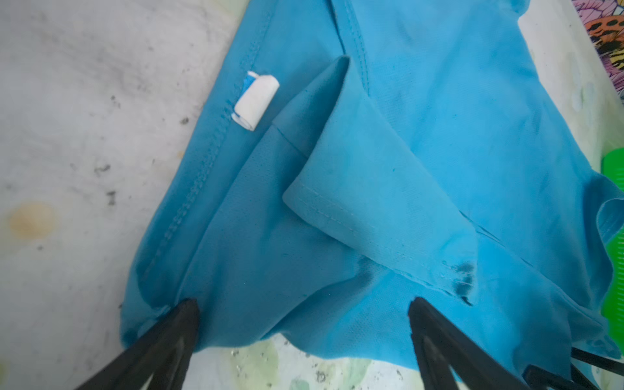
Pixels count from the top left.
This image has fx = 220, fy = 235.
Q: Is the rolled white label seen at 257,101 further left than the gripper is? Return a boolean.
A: True
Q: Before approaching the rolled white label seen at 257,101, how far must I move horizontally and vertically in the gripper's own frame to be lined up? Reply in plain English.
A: In the gripper frame, pointing the fingers straight at the rolled white label seen at 257,101 calls for a shift of 24 mm to the left and 75 mm up.
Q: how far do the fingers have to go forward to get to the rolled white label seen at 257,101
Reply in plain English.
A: Along where the gripper points, the separation between its tips and the rolled white label seen at 257,101 is 54 mm.
